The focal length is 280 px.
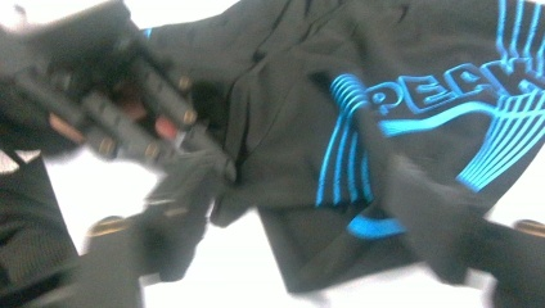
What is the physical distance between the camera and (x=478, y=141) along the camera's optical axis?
0.17 metres

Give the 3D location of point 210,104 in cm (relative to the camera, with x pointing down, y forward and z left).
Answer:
(-4.0, 22.8, 5.1)

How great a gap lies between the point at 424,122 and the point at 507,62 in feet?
0.31

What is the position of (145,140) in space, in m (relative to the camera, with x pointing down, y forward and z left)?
(-0.008, 0.165, 0.075)

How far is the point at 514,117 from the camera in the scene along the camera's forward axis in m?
0.18

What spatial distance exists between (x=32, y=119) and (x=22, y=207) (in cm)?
16.6

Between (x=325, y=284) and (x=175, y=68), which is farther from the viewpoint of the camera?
(x=175, y=68)

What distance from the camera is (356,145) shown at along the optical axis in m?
0.17

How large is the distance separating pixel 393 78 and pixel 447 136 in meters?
0.07

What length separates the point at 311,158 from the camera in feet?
0.60

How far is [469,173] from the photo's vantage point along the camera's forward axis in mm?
163

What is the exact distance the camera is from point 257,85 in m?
0.22

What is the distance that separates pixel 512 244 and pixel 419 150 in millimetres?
126

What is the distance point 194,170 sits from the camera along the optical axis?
0.285 feet

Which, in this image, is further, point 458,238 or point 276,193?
point 276,193

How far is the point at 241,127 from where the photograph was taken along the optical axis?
0.676ft

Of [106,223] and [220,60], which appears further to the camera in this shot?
[220,60]

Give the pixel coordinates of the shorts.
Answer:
(386,128)
